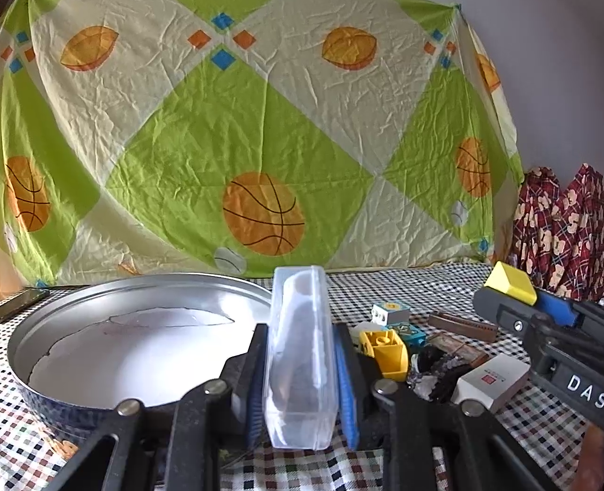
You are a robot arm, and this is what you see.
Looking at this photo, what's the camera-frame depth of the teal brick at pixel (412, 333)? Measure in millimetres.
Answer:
approx. 271 mm
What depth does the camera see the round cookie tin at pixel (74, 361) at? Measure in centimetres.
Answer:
approx. 21.3 cm
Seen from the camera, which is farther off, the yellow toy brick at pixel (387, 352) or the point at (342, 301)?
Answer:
the point at (342, 301)
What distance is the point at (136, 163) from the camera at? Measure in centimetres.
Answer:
approx. 44.7 cm
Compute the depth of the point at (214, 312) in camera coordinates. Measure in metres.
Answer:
approx. 0.350 m
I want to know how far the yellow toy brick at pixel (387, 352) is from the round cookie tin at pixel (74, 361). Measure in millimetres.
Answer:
approx. 315 mm
